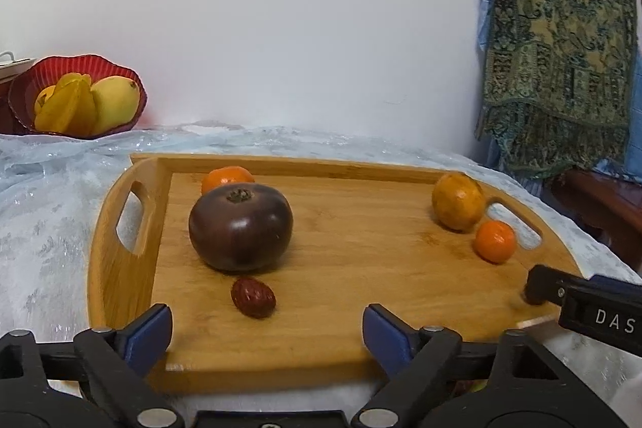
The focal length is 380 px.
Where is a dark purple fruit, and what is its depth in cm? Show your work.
Location: (239, 226)
Edge pixels: (188, 227), (291, 227)
Span in the image = 291 - 188 = 103 px
True span ≈ 6.2 cm
Depth = focal length × true span / span in the image = 380 × 6.2 / 103 = 22.9 cm
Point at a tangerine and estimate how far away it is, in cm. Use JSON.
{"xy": [495, 239], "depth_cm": 26.3}
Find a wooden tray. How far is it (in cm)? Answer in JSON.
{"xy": [368, 239], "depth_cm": 28.6}
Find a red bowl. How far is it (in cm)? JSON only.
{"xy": [23, 93], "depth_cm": 45.0}
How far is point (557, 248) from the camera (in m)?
0.253
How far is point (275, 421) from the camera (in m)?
0.061
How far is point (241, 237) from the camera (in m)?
0.213
